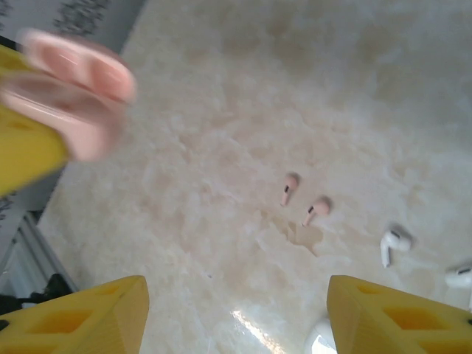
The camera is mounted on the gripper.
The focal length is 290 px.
Q: How far ahead, along the approach direction, is the tiny pinkish stemmed plastic earbud seen at column 290, row 178 from the gripper fingers?
1) 0.14 m
2) 0.22 m
3) 0.09 m
A: 2)
Q: How far ahead, along the approach direction, is the pinkish charging case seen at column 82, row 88 from the gripper fingers?
1) 0.23 m
2) 0.06 m
3) 0.12 m
4) 0.03 m
A: 2)
Q: How far ahead, along the approach direction, is the white earbud seen at column 458, row 278 from the gripper fingers?
1) 0.02 m
2) 0.19 m
3) 0.09 m
4) 0.05 m
A: 3)
